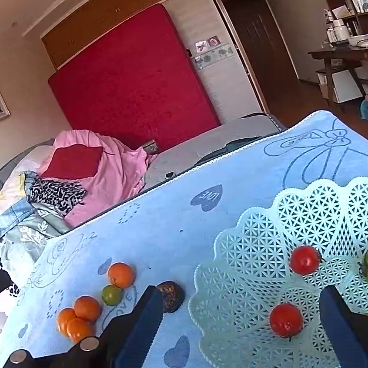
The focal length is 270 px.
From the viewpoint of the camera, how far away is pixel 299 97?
12.038 feet

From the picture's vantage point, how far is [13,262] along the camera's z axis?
1.012 meters

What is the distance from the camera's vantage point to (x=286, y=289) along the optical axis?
222mm

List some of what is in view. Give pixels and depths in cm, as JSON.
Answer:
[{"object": "dark wrinkled fruit", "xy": [170, 296], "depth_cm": 28.1}]

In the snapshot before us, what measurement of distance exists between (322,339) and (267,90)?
5236 mm

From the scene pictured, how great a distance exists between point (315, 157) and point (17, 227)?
4.259 feet

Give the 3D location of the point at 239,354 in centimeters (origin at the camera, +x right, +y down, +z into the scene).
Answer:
(3.6, 12.1, 16.0)

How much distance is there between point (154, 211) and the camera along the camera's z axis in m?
0.529

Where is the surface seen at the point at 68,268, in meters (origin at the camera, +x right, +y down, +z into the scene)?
(-0.248, 0.164, 0.504)

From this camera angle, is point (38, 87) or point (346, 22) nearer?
point (346, 22)

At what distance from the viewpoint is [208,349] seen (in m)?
0.152

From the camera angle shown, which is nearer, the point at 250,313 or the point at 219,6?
the point at 250,313

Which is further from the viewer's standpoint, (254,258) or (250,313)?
(254,258)

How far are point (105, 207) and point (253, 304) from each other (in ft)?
4.618

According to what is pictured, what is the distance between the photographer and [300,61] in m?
4.172

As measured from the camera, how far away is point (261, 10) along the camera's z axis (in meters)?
4.513

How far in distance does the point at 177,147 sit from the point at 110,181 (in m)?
0.808

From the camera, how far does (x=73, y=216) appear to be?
1.300 m
